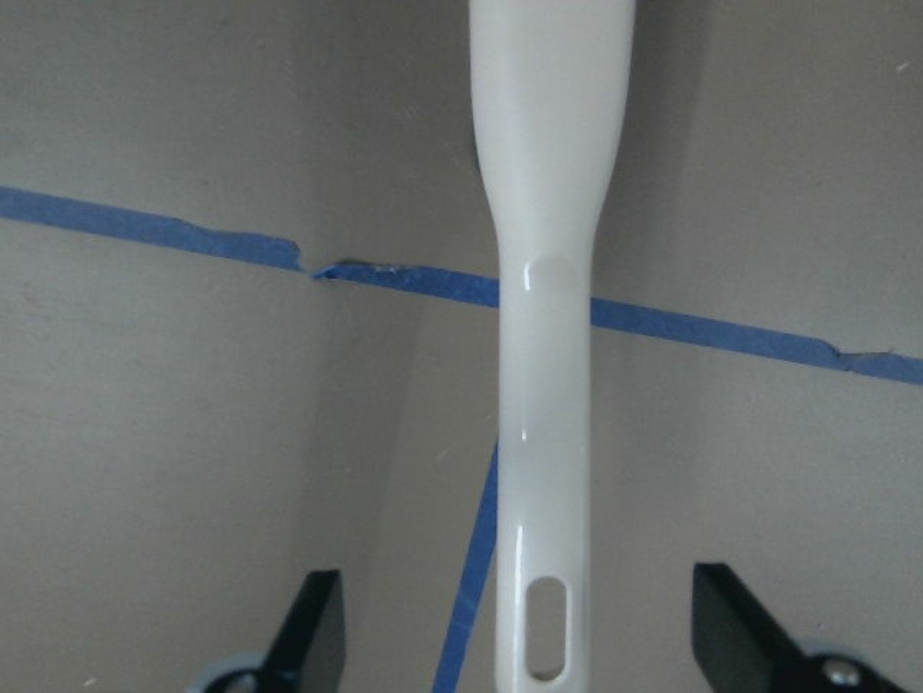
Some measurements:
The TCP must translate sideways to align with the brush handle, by seven millimetres to the right.
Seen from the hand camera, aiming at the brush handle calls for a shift up.
